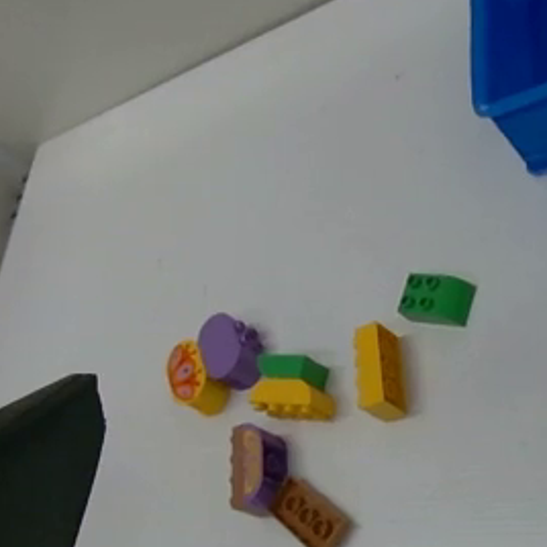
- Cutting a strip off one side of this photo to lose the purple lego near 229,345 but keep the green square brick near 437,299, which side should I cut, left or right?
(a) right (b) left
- (b) left
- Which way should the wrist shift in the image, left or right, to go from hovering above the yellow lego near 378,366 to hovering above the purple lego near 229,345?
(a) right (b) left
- (b) left
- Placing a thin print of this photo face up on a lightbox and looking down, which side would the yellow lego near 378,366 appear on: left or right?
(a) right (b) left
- (a) right
